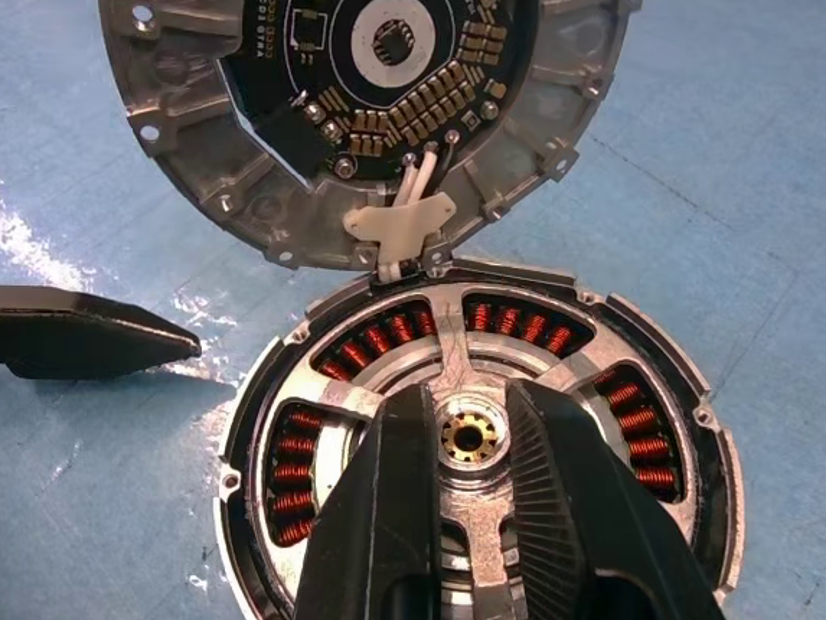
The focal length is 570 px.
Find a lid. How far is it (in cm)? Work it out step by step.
Pixel: (382, 77)
Opposite edges: (136, 134), (580, 134)
Apparent size = 580 − 136 = 444 px
Actual size ≈ 8.5 cm
Depth = focal length × actual size / apparent size = 570 × 8.5 / 444 = 10.9 cm
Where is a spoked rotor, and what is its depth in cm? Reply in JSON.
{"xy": [446, 343], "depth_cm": 11.7}
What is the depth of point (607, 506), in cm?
6.8
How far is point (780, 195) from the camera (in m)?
0.177
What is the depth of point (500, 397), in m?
0.111
